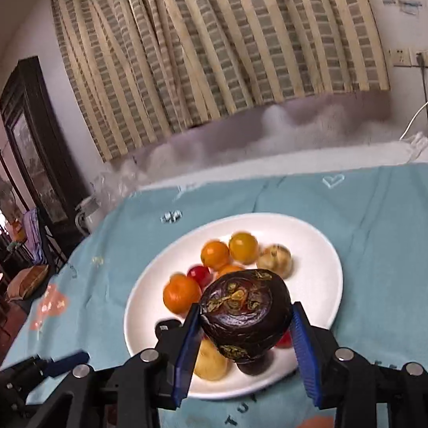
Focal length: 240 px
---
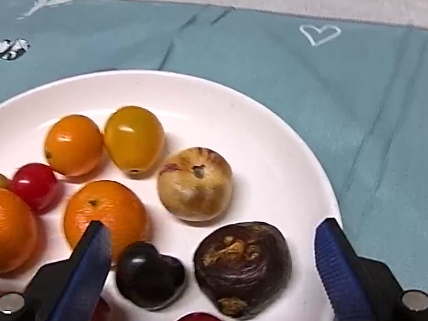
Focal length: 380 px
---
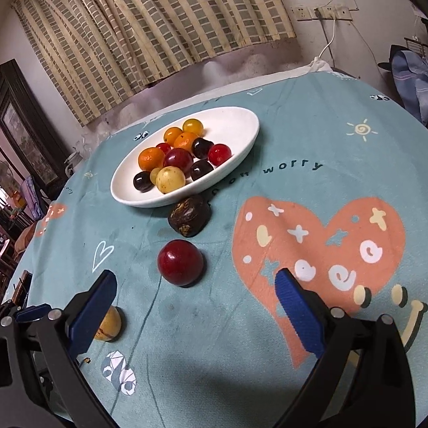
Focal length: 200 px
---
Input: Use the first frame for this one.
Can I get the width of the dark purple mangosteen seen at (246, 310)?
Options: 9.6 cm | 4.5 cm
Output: 4.5 cm
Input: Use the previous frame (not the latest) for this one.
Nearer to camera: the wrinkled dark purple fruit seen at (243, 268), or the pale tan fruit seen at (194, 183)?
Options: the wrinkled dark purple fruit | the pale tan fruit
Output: the wrinkled dark purple fruit
